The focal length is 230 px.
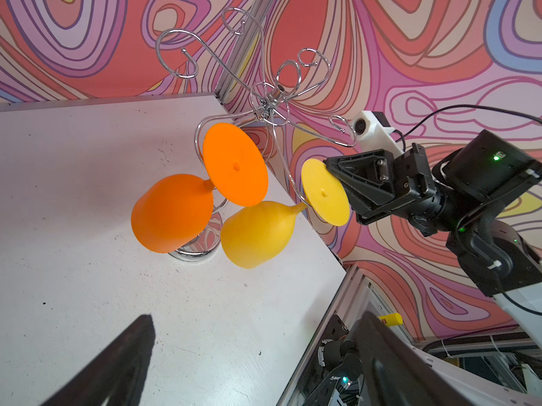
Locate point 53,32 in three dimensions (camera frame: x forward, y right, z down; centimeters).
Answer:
(38.2, -40.2, -29.4)

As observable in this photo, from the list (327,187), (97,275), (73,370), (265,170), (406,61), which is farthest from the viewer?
(406,61)

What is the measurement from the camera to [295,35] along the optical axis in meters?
0.632

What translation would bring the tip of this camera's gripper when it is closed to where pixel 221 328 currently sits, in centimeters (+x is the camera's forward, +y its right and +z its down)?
(33.5, -8.7, 17.5)

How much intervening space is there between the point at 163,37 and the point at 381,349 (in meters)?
0.674

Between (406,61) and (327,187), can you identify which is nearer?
(327,187)

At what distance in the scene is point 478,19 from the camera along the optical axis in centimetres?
44.5

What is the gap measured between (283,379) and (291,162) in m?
0.557

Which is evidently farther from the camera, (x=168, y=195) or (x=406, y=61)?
(x=406, y=61)

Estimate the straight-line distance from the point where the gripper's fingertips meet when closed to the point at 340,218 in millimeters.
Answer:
176

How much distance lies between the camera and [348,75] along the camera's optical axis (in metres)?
0.591

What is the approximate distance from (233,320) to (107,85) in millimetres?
592

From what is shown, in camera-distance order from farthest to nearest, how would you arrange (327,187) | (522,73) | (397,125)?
(397,125), (522,73), (327,187)

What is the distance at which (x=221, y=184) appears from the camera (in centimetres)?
18.2

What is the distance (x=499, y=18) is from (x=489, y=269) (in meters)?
0.432

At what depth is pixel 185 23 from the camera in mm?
549

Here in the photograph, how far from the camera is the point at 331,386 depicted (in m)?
0.487

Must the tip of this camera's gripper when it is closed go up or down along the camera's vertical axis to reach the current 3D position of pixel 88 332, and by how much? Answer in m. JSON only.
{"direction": "down", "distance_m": 0.130}

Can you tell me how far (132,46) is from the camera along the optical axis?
0.498 metres

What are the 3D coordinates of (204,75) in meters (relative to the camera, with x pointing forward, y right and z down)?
(0.726, -0.220, -0.391)

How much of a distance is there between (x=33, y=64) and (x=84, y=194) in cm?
25.6

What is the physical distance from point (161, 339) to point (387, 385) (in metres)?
0.391

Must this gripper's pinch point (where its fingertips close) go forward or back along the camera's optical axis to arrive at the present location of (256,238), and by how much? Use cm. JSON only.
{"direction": "forward", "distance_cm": 19.6}

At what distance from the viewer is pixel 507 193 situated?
0.268 metres

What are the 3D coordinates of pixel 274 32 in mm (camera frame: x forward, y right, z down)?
(662, 8, -467)

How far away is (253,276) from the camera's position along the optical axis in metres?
0.526

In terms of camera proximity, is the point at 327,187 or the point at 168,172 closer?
the point at 327,187
